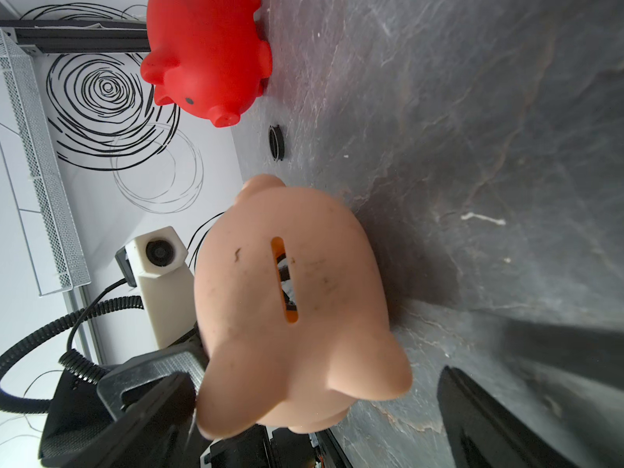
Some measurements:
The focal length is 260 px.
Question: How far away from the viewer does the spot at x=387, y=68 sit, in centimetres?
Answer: About 11.4 centimetres.

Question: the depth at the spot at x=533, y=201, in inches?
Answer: About 2.9 inches.

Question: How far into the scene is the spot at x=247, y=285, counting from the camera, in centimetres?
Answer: About 10.3 centimetres.

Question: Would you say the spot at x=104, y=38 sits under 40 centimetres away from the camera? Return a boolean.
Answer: False

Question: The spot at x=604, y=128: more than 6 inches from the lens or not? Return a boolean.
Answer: False

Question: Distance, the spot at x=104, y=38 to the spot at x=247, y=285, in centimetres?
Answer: About 76.8 centimetres.

